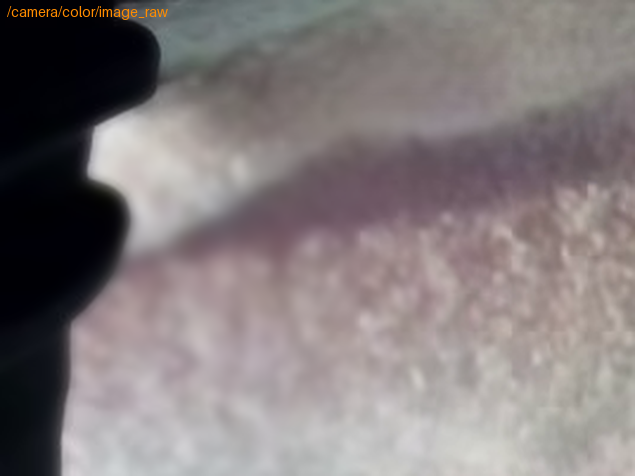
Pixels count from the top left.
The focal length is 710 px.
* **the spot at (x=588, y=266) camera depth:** 12 centimetres
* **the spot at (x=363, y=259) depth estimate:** 11 centimetres
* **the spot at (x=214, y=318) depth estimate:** 11 centimetres
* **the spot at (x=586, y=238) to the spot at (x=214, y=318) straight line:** 6 centimetres
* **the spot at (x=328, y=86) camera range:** 10 centimetres
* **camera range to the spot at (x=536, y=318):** 12 centimetres
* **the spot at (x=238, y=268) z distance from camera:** 11 centimetres
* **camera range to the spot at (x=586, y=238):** 11 centimetres
